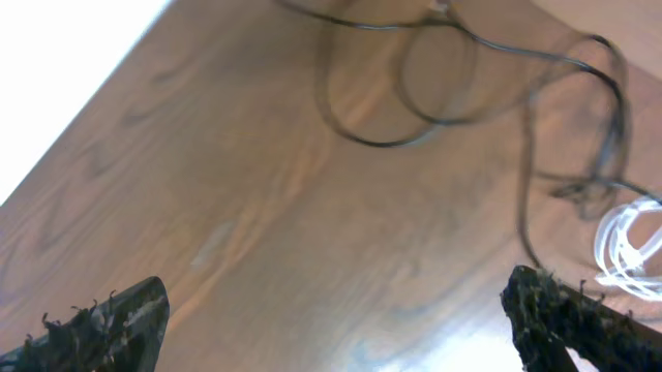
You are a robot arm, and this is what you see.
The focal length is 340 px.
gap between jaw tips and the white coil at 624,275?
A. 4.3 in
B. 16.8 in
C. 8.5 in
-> B
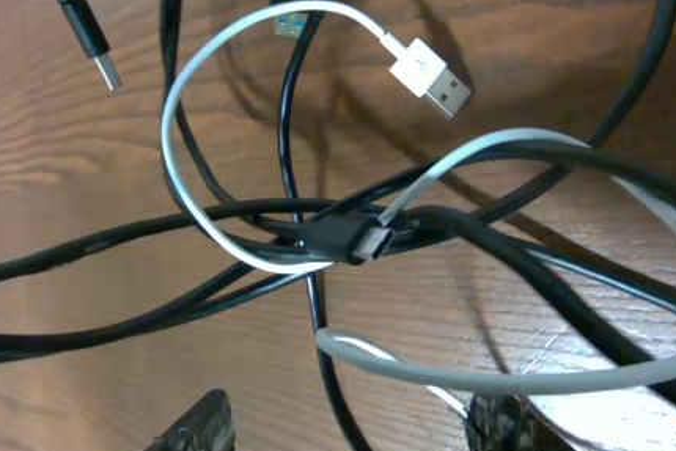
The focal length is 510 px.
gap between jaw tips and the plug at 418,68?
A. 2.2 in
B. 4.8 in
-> B
